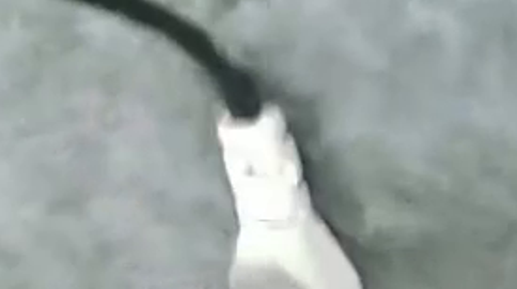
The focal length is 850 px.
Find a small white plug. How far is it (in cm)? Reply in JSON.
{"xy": [294, 274], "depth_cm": 11.5}
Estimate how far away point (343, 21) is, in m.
0.101
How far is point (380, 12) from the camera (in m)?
0.099
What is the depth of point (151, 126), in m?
0.117
